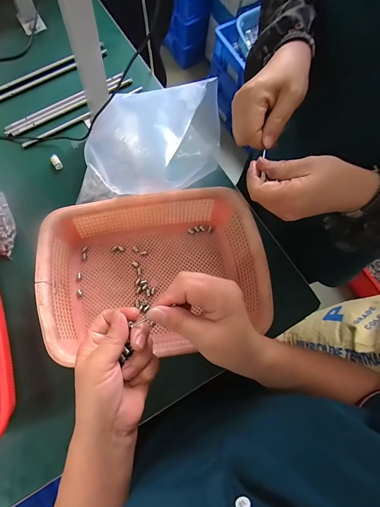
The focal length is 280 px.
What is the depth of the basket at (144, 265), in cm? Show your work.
Opposite edges: (34, 295), (265, 256)
Real size ~ 33.3 cm
Size in the image = sqrt((265 - 34)**2 + (295 - 256)**2) = 234 px
Depth = focal length * real size / size in the image = 280 * 33.3 / 234 = 39.8 cm
